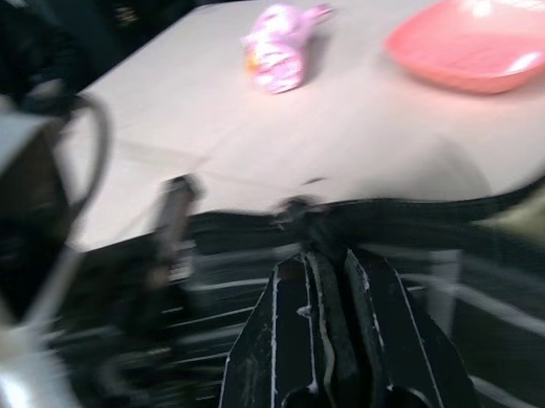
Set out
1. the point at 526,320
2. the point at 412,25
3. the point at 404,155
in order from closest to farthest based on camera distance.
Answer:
the point at 526,320 < the point at 404,155 < the point at 412,25

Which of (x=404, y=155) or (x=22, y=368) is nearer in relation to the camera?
(x=22, y=368)

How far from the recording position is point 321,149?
13.55 inches

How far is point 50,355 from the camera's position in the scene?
0.358 ft

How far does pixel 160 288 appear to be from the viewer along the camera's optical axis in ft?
0.381

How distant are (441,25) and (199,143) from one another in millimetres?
260

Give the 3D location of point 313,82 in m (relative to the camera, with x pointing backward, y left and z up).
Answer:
(-0.435, -0.044, 0.127)

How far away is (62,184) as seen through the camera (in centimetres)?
12.4

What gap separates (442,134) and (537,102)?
0.237 feet

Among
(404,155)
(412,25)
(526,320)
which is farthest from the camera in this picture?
(412,25)

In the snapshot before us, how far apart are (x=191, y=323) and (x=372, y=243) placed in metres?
0.055

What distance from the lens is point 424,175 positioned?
28.5 cm

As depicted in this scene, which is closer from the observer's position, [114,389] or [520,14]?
[114,389]

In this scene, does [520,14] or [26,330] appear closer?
[26,330]

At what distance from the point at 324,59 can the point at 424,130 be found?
188mm

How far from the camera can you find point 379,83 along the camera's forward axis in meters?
0.393

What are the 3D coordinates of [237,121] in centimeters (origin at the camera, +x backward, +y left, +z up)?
(-42.2, 3.5, 8.3)

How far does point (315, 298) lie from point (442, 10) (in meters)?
0.420

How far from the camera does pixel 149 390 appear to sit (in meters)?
0.112

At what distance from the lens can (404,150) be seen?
1.019ft

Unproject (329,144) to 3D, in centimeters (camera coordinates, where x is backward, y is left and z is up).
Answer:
(-34.5, -4.8, 4.9)

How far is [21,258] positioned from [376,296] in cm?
9.2

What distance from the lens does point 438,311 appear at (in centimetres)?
9.6
